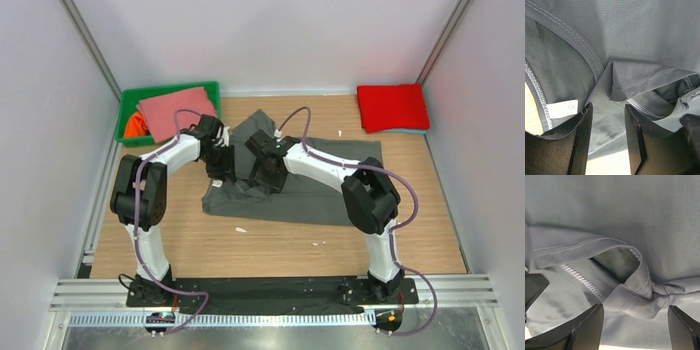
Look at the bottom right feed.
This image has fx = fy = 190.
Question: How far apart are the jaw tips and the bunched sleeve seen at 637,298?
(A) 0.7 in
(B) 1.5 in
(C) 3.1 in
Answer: (A)

